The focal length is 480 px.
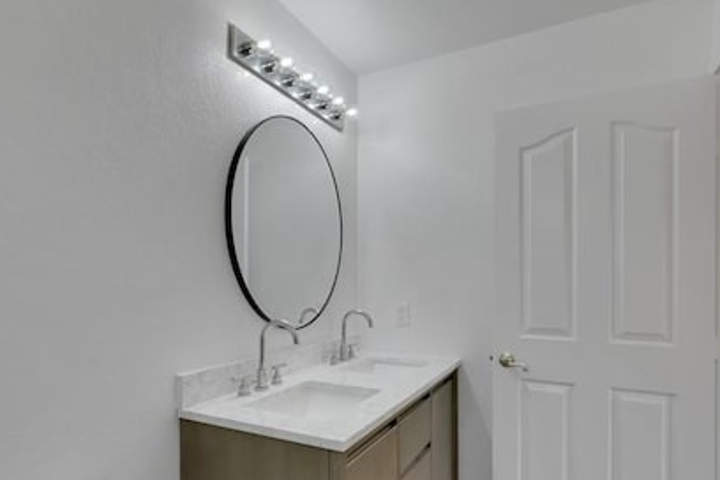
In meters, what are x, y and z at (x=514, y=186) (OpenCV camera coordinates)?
(0.65, -0.22, 2.24)

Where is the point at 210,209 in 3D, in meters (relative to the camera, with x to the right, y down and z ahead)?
(-0.52, -0.10, 1.61)

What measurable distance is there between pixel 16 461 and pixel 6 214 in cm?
56

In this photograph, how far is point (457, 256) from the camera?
2487 millimetres

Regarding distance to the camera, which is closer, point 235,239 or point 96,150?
point 96,150

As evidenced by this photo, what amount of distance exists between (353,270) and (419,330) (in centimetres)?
47

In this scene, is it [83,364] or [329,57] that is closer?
[83,364]

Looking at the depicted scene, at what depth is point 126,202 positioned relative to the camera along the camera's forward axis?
1.29 metres

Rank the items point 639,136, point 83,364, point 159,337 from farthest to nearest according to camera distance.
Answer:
point 639,136 > point 159,337 > point 83,364

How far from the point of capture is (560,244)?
2148 millimetres

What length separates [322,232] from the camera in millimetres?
2312

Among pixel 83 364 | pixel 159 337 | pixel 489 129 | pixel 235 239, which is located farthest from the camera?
pixel 489 129

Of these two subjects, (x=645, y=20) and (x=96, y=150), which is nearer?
(x=96, y=150)

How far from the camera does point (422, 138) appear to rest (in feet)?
8.64

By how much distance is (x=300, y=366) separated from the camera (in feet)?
6.81

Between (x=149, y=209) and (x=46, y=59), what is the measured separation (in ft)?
1.48

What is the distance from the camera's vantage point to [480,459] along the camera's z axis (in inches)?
92.8

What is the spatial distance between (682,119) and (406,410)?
1.50 metres

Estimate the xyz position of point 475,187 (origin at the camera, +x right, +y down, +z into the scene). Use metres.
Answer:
(0.54, -0.24, 2.49)

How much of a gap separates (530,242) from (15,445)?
1998mm

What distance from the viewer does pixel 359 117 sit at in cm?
280

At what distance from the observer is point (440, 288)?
2.50m

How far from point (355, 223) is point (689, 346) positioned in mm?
1534
